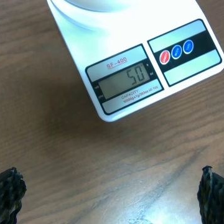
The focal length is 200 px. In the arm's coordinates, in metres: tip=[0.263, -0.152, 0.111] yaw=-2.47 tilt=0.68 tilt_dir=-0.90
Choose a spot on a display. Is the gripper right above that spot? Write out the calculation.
Display: pixel (126, 81)
Spot straight below the gripper: (111, 169)
Error right in the image: about 0.015 m
Error up in the image: about 0.090 m
Image right, in the arm's axes = (cos(yaw), sin(yaw)) = (cos(-2.47), sin(-2.47)) = (-0.783, -0.622)
Image up, in the arm's axes = (-sin(yaw), cos(yaw)) = (0.622, -0.783)
Move = error right * image right + error up * image up = 0.015 * (-0.783, -0.622) + 0.090 * (0.622, -0.783) = (0.044, -0.080) m
Target = tip + move = (0.263, -0.152) + (0.044, -0.080) = (0.307, -0.232) m
Length of the move = sqrt(0.044^2 + (-0.080)^2) = 0.091 m
Lined up (within 0.02 m)? 0.091 >= 0.02, so no
